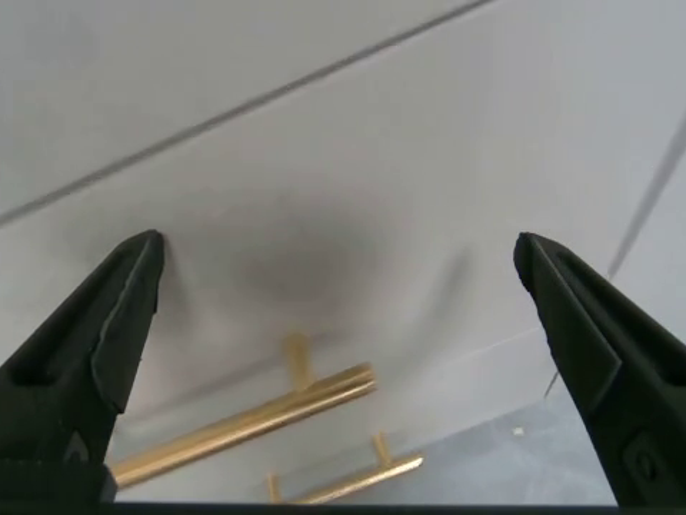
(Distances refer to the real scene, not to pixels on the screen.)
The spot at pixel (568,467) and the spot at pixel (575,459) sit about 1.2 cm from each other.
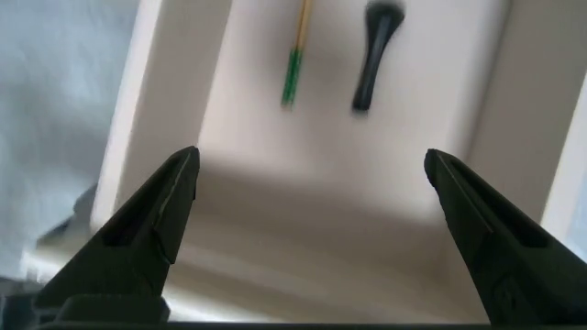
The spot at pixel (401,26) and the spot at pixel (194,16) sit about 24.0 cm from each other.
